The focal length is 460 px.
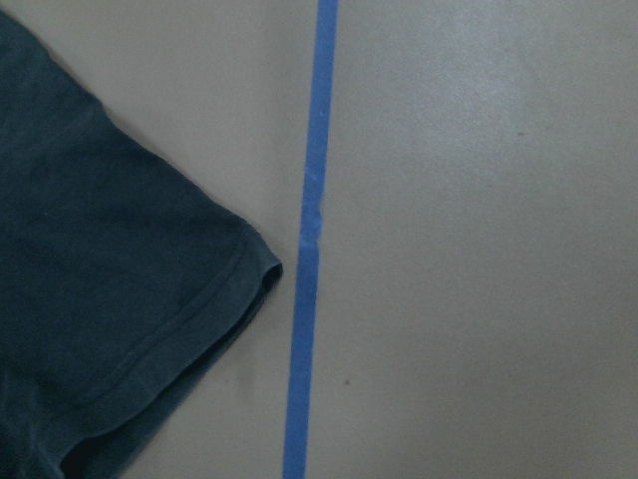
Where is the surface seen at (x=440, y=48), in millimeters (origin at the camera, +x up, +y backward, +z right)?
(88, -214, 56)

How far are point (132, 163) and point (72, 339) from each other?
90 mm

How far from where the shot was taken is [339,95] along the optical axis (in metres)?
0.219

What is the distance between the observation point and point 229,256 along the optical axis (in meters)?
0.212

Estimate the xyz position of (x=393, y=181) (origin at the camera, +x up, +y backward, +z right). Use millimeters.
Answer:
(26, -208, 33)

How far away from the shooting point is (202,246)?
8.54 inches

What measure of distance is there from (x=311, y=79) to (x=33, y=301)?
0.176 metres

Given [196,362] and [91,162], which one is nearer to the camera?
[196,362]

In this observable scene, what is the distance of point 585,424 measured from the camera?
17.9 centimetres

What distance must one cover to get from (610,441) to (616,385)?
2.1 cm

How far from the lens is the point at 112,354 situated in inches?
8.51

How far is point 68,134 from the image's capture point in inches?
9.45

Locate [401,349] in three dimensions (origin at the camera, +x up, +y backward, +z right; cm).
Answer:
(-4.7, -19.5, 3.4)

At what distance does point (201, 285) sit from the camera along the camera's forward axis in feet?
0.702

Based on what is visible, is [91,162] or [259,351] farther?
[91,162]

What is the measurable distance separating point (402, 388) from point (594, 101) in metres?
0.148

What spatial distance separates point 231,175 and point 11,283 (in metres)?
0.124

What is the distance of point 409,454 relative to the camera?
18.8 cm

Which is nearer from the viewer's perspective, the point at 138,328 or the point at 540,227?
the point at 540,227

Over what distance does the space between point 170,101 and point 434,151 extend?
13.4cm

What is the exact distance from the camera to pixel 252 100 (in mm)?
227
